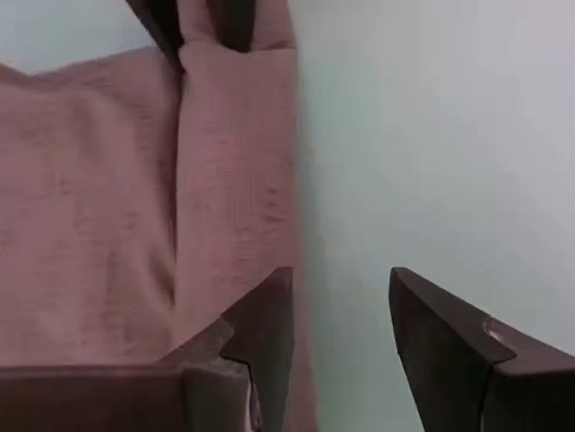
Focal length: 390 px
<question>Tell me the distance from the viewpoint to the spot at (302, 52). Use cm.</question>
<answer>about 22.1 cm</answer>
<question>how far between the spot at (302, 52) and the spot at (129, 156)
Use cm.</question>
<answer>about 11.1 cm</answer>
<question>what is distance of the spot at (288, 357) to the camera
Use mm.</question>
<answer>about 92 mm</answer>
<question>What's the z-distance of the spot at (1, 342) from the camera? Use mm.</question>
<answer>about 183 mm</answer>
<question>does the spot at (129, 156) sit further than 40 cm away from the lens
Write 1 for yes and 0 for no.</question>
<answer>0</answer>
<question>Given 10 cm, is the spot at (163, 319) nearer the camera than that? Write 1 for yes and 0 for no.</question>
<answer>0</answer>
